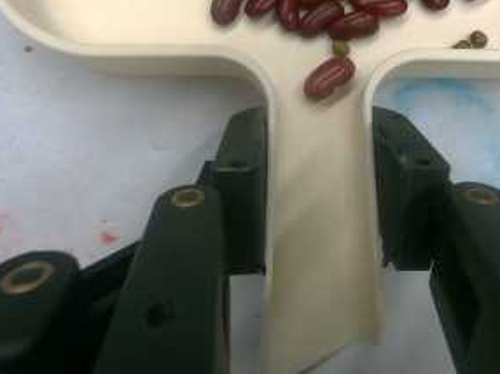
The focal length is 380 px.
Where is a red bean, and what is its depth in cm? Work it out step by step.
Position in the image: (333, 74)
Edge pixels: (306, 93), (350, 62)
Size in pixels = √((350 − 306)² + (93 − 62)²) = 54 px
True size ≈ 1.5 cm
Depth = focal length × true size / size in pixels = 380 × 1.5 / 54 = 10.6 cm
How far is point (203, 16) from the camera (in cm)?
10.9
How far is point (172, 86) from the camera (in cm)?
11.4
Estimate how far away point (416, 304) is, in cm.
10.4
